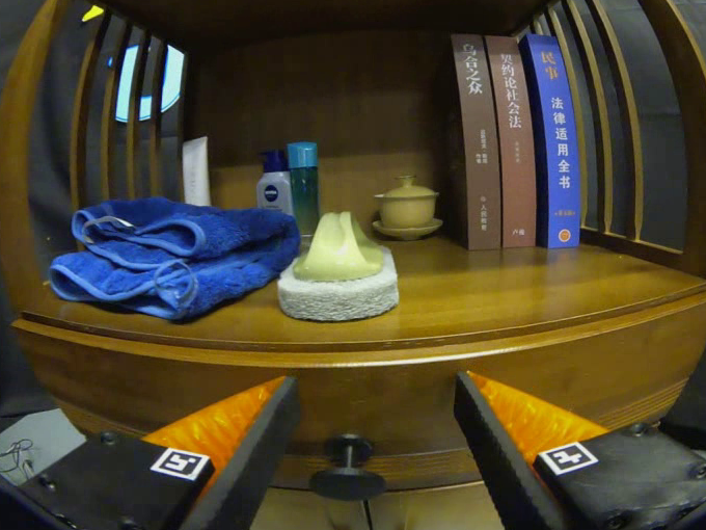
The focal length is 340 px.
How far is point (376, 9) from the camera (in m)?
0.368
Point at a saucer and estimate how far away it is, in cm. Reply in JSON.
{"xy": [405, 233], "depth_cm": 40.4}
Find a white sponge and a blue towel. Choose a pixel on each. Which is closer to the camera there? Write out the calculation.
White sponge: pixel (359, 298), depth ≈ 18.3 cm
Blue towel: pixel (207, 259), depth ≈ 21.6 cm
Compare the depths: 18.3 < 21.6
Answer: white sponge
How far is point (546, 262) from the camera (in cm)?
27.3
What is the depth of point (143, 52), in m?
0.291
